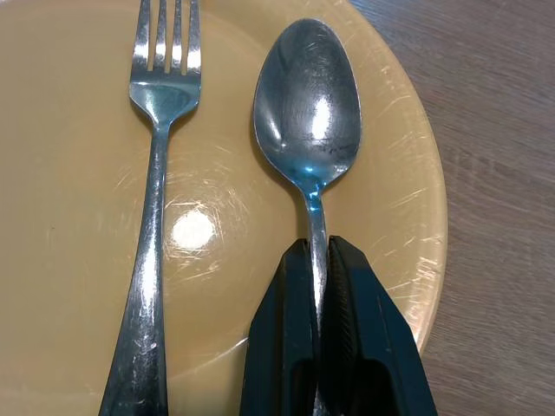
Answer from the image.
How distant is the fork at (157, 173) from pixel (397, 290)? Roughly 8.0 centimeters in a straight line.
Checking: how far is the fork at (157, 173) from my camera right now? Roughly 10.8 centimeters from the viewpoint.
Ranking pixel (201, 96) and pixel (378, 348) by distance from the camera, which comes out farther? My answer is pixel (201, 96).
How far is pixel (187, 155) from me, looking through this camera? The depth is 11.6 centimeters.
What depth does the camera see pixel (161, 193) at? It's about 11.0 centimeters away.
